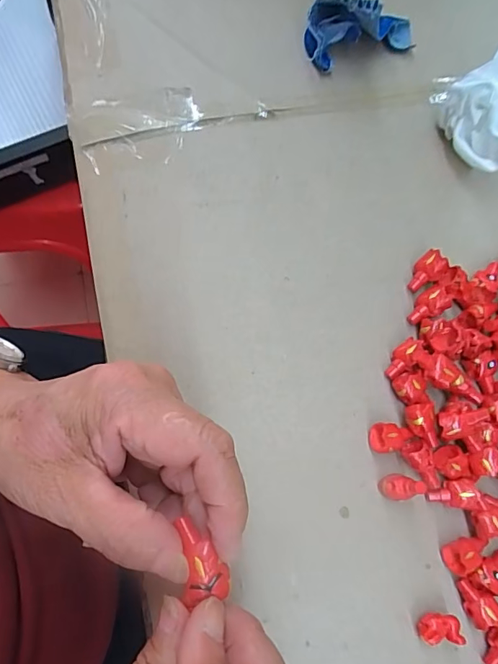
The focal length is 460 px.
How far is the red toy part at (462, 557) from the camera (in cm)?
24.2
